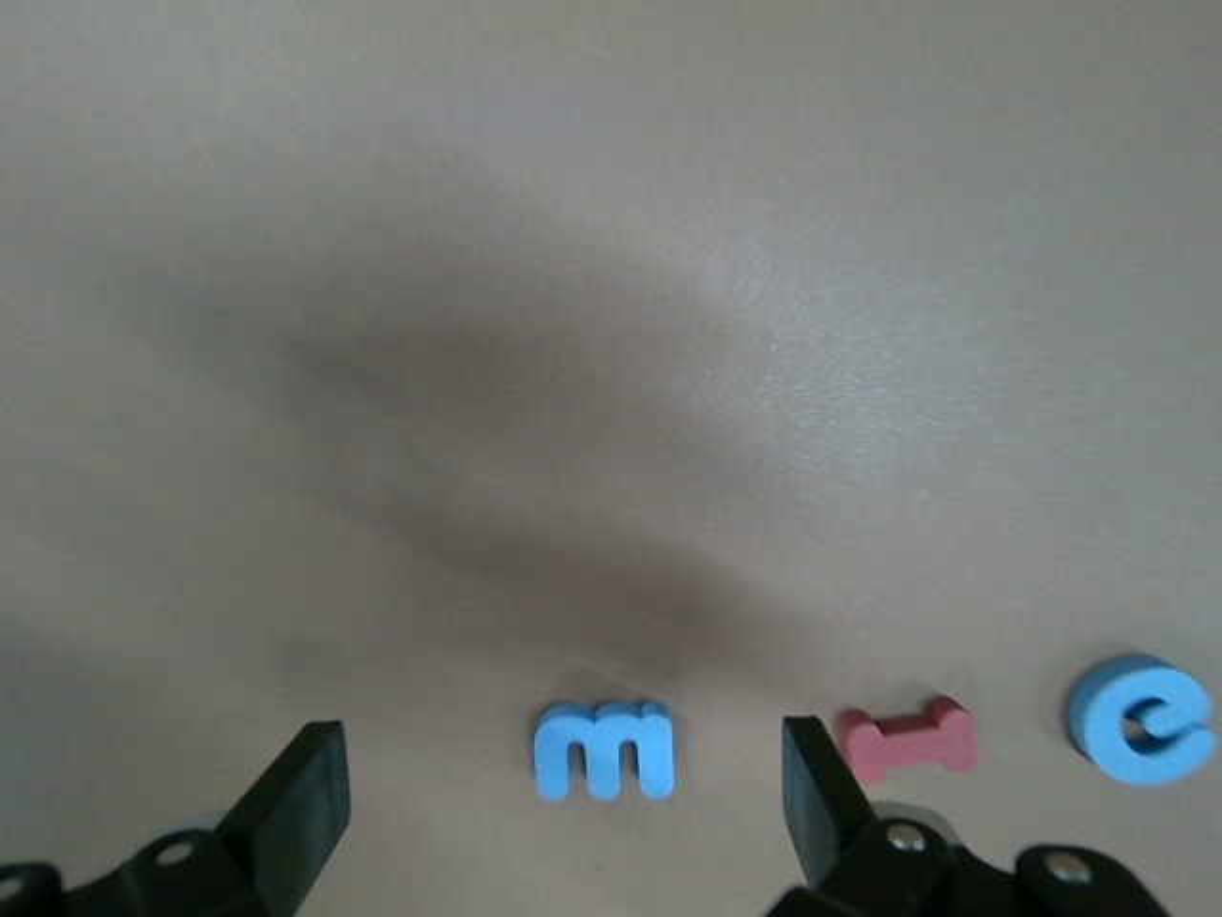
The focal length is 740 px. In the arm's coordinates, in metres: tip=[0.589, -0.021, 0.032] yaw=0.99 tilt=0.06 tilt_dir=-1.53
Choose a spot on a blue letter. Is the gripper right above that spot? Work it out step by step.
Blue letter: pixel (600, 730)
Spot straight below the gripper: (580, 668)
Gap right in the picture ≈ 0.006 m
Gap up in the picture ≈ -0.013 m
Picture right, in the arm's axes = (cos(yaw), sin(yaw)) = (cos(0.99), sin(0.99)) = (0.549, 0.836)
Picture up, in the arm's axes = (-sin(yaw), cos(yaw)) = (-0.836, 0.549)
Move = gap right × picture right + gap up × picture up = 0.006 × (0.549, 0.836) + (-0.013) × (-0.836, 0.549) = (0.014, -0.002) m
Goal = tip + move = (0.589, -0.021) + (0.014, -0.002) = (0.603, -0.023) m
Distance to move = √(0.014² + (-0.002)²) = 0.014 m
Lined up (within 0.02 m)? 0.014 < 0.02, so yes
